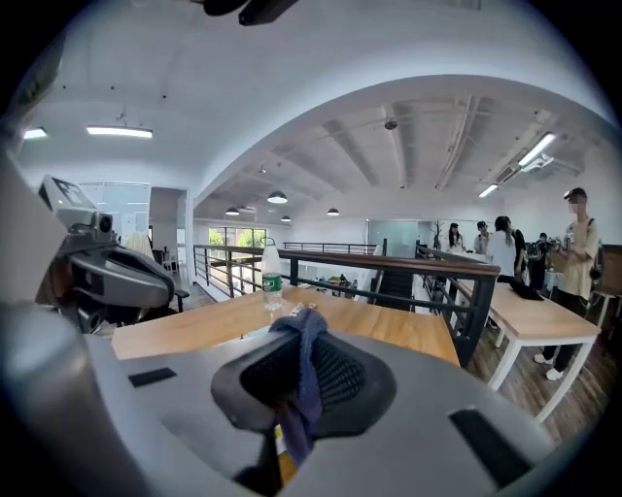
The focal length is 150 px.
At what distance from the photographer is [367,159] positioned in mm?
3753

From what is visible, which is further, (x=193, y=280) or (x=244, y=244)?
(x=244, y=244)

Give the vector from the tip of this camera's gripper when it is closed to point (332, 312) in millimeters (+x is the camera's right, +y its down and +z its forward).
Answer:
(105, 210, 527)

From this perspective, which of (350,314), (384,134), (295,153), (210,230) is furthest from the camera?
(210,230)

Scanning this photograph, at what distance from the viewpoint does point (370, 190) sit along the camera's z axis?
5422 mm

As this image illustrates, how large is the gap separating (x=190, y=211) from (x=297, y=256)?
3.373 meters

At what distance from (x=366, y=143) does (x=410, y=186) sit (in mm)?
2822

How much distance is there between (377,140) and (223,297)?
4765mm

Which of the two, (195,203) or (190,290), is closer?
(190,290)

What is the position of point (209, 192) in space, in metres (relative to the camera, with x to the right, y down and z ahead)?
(-2.144, -1.301, 2.585)

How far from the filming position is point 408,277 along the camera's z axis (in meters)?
4.873

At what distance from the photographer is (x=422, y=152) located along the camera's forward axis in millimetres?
2818

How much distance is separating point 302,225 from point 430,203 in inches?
217.52

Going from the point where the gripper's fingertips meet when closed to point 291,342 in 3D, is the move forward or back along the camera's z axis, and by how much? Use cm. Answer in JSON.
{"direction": "back", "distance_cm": 2.0}

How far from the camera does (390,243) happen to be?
18.192ft

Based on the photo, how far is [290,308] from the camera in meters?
0.664

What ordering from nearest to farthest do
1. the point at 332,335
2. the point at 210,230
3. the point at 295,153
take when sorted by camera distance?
the point at 332,335 → the point at 295,153 → the point at 210,230

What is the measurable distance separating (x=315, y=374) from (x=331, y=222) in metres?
6.633

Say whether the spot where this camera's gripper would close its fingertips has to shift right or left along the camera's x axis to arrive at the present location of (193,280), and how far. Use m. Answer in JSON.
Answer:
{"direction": "left", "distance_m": 2.914}

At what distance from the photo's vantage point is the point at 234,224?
5.635m

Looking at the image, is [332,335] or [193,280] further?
[193,280]

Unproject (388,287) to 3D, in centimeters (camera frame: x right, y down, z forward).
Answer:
(273.0, 119.2, 477.2)

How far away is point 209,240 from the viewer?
16.768 ft

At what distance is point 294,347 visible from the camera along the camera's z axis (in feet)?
0.290

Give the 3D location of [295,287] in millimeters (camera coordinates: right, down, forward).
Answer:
(-102, 223, 952)

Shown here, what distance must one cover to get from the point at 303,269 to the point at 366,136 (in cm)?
521.6

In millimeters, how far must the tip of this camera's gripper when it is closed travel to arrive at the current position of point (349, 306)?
653
